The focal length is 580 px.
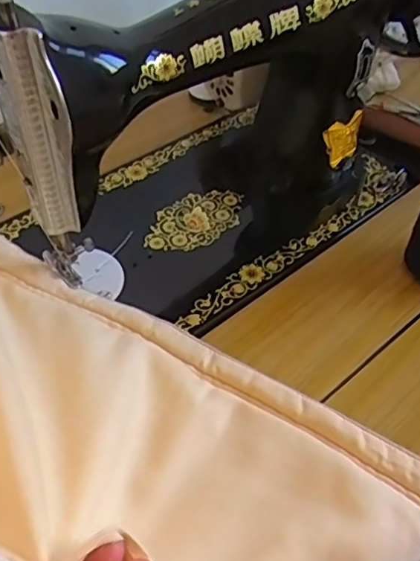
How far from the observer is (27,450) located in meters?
0.280

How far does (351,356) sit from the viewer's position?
388mm

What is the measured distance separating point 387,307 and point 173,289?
402 mm

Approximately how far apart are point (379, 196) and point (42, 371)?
0.313 metres

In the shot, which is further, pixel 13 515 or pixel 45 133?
pixel 45 133

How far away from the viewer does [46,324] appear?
14.61 inches

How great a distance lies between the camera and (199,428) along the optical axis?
0.336 m

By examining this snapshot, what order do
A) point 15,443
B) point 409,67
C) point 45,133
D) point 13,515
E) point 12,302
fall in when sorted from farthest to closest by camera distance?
point 409,67
point 12,302
point 45,133
point 15,443
point 13,515

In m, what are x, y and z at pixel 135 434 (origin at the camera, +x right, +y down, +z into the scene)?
(-0.040, 0.084, 0.322)

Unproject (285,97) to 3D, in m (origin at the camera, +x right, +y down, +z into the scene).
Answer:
(0.059, -0.142, 0.447)

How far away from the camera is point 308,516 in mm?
305

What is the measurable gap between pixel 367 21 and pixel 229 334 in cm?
26.1

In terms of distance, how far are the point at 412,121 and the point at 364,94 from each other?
0.535 feet

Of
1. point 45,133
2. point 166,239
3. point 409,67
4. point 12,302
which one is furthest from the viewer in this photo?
point 409,67

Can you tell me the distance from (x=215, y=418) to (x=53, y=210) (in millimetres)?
156

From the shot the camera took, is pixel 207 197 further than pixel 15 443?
Yes

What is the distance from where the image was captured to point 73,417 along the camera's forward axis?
0.315 meters

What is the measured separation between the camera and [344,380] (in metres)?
0.375

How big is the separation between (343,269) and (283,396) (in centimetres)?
13.3

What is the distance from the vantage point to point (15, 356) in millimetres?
344

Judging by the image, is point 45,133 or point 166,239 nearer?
point 45,133

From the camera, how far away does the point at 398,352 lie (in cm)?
38.8

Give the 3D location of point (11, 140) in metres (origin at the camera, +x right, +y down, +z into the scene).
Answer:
(-0.110, -0.078, 0.325)
